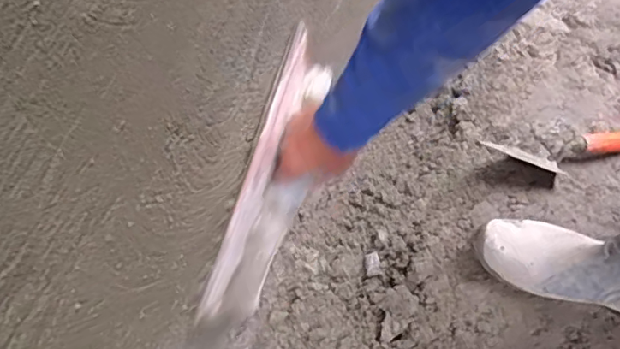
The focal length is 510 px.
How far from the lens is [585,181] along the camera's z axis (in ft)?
2.726

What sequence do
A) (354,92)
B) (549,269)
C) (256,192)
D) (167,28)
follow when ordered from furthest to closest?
(549,269) > (256,192) > (354,92) > (167,28)

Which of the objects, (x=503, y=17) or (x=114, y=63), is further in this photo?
(x=503, y=17)

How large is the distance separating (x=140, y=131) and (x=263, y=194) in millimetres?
282

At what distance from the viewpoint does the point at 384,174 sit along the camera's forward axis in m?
0.896

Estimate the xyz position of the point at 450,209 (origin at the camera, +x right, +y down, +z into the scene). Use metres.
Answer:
(0.218, 0.054, 0.792)

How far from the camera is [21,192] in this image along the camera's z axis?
0.220m

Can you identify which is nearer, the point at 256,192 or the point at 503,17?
the point at 503,17

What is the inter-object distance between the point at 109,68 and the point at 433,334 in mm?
514

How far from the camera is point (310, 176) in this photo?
582 mm

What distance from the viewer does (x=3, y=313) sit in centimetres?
23.3

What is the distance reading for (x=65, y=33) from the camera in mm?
217

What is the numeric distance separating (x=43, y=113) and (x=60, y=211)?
2.18 inches

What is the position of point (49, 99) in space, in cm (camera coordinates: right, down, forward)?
(-11.2, -3.2, 21.9)

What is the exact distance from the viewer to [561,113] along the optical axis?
0.971m

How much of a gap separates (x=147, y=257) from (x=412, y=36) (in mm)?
261

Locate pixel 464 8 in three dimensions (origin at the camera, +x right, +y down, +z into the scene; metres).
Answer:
(0.113, -0.122, 0.374)

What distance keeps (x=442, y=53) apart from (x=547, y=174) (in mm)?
512

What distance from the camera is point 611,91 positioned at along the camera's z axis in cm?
104.4

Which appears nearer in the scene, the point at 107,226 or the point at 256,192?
the point at 107,226

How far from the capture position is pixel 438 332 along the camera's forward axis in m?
0.628

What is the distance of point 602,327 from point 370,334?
28.2 cm

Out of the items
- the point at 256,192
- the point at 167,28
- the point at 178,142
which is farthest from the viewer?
the point at 256,192
